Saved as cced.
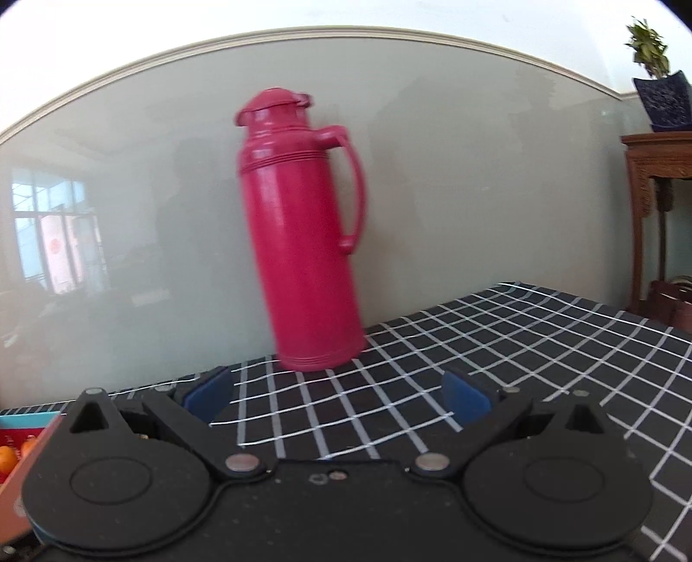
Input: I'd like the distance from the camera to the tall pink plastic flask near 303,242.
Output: 395 millimetres
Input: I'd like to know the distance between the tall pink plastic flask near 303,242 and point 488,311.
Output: 320 millimetres
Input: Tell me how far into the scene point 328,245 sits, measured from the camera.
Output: 405 millimetres
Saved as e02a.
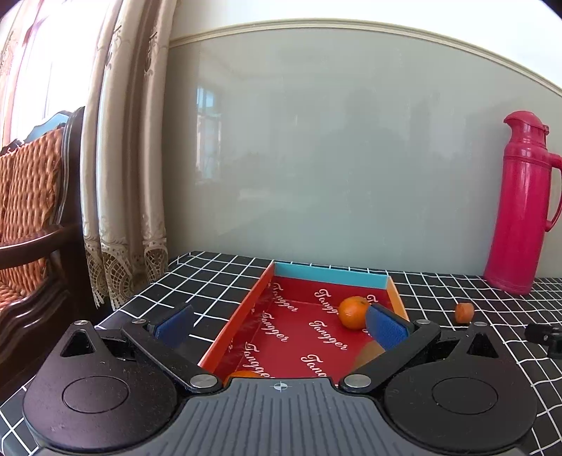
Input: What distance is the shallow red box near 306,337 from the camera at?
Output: 297 millimetres
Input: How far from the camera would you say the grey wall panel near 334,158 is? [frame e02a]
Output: 517 millimetres
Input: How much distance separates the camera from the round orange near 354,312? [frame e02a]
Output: 306 millimetres
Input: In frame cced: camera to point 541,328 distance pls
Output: 386 millimetres
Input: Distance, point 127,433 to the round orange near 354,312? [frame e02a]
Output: 299 millimetres
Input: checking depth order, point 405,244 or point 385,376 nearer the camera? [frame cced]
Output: point 385,376
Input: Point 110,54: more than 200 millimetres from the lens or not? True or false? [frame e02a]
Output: true
